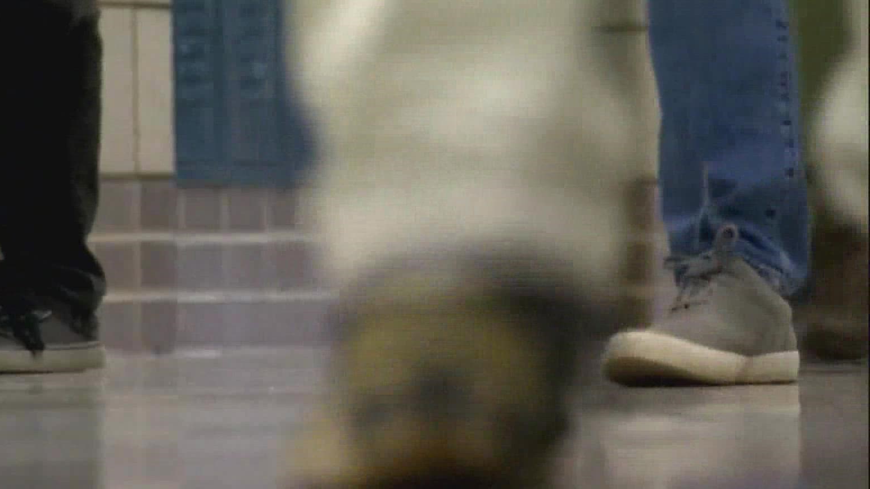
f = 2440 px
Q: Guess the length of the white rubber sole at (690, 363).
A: 25cm
